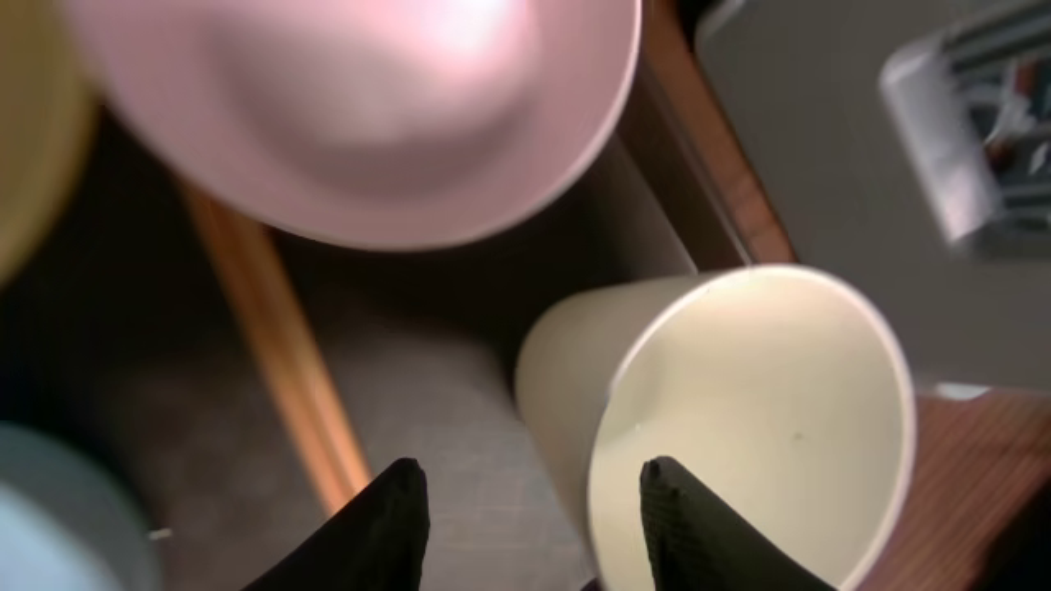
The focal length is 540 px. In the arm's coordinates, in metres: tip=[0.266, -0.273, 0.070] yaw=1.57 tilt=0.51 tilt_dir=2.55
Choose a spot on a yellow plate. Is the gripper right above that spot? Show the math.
Yellow plate: pixel (45, 89)
Going straight down, the gripper lands at: (453, 393)
Error right in the picture ~ -0.102 m
Error up in the picture ~ 0.081 m
Picture right, in the arm's axes = (cos(yaw), sin(yaw)) = (cos(1.57), sin(1.57)) = (0.001, 1.000)
Picture up, in the arm's axes = (-sin(yaw), cos(yaw)) = (-1.000, 0.001)
Move = error right * picture right + error up * picture up = -0.102 * (0.001, 1.000) + 0.081 * (-1.000, 0.001) = (-0.081, -0.102) m
Goal = tip + move = (0.266, -0.273) + (-0.081, -0.102) = (0.185, -0.375) m
Length of the move = sqrt((-0.081)**2 + (-0.102)**2) = 0.130 m
Lined up (within 0.02 m)? 0.130 >= 0.02, so no
